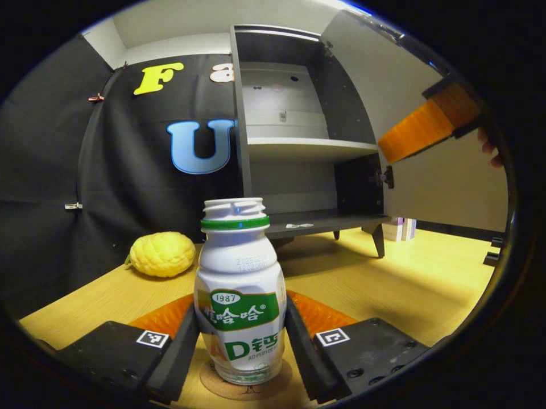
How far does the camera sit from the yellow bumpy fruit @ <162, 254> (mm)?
352
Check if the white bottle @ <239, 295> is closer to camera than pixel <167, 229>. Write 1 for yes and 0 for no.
1
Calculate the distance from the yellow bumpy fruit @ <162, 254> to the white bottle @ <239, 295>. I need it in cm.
36.8
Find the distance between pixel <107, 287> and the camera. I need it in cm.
25.0
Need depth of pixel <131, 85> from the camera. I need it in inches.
22.9
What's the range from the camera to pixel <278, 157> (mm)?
485
